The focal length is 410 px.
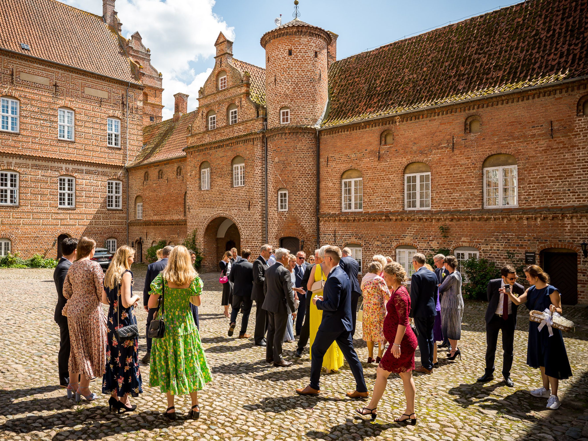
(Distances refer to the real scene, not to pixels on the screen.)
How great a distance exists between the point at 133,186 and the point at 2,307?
1856 centimetres

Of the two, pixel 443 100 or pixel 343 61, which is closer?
pixel 443 100

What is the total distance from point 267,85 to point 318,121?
10.3 ft

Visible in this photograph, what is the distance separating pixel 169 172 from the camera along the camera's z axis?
26139 mm

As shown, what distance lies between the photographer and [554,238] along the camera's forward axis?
12.9 m

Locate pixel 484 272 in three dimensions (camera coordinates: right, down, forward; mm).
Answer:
(6311, 1730, 13886)

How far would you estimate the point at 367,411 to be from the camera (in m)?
4.98

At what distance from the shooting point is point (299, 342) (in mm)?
7721

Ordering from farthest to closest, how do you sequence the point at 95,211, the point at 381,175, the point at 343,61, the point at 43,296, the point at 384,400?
the point at 95,211 > the point at 343,61 > the point at 381,175 > the point at 43,296 > the point at 384,400

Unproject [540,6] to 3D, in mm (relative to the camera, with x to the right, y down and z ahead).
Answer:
(8856, -7692, 15164)

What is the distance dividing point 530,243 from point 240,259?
9.68 m

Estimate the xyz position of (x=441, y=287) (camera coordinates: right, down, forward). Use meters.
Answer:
(2.64, 1.20, 7.50)

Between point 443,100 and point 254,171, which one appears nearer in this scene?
point 443,100

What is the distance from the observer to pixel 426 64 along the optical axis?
56.0 feet

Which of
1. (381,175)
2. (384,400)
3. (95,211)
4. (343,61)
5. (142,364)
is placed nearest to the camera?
(384,400)

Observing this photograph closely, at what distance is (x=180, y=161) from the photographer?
82.8 ft

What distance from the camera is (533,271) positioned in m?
5.96

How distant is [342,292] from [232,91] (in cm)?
1752

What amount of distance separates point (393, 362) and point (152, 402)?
3.05 m

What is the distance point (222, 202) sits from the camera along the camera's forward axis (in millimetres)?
21175

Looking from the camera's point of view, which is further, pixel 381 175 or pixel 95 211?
pixel 95 211

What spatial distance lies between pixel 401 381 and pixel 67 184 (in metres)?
26.1

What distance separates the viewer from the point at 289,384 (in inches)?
242
